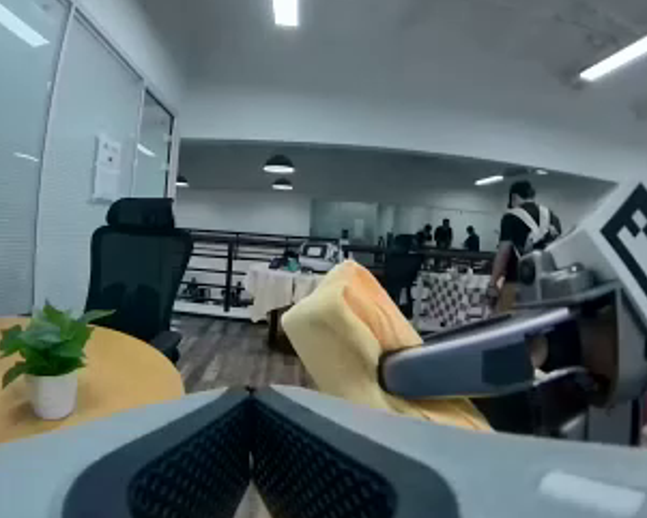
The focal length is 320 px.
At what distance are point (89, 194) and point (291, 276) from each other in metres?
1.670

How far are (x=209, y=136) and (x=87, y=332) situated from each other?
3.513 metres

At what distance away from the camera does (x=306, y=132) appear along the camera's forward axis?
361.5cm

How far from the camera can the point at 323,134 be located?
3.640 metres

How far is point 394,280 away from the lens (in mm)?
3204

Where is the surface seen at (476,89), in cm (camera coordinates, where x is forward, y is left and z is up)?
(370.0, -197.7, 205.0)

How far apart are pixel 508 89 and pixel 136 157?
14.569 feet

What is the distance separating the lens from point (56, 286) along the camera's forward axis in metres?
1.519

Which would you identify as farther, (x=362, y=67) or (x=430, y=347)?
(x=362, y=67)

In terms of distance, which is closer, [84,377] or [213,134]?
[84,377]

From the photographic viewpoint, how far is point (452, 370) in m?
0.157

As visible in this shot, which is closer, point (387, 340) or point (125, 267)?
point (387, 340)

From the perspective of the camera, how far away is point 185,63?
323.7cm

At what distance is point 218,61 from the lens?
3302mm

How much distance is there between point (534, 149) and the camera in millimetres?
3953

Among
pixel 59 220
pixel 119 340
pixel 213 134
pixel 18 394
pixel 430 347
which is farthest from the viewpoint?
pixel 213 134

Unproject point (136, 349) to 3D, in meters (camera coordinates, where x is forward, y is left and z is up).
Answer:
(0.846, 0.542, -0.282)

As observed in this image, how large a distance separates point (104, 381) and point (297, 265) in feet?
7.701

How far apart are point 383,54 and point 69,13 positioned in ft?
10.960

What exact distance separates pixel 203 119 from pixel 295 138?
3.745ft

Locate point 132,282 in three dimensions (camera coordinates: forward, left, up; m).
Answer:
(1.280, 0.842, -0.119)

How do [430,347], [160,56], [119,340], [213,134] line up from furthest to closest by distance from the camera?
1. [213,134]
2. [160,56]
3. [119,340]
4. [430,347]

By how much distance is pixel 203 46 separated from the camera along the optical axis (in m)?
3.237
